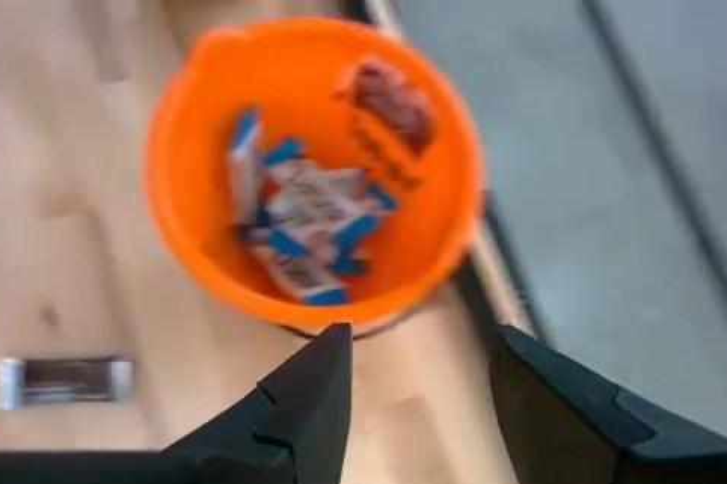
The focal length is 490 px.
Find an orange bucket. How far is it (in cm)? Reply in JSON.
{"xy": [193, 196], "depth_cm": 27.0}
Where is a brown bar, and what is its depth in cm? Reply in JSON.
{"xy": [62, 379], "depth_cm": 31.7}
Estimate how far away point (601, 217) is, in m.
1.427
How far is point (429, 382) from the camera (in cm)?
36.7
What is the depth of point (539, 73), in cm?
151.4
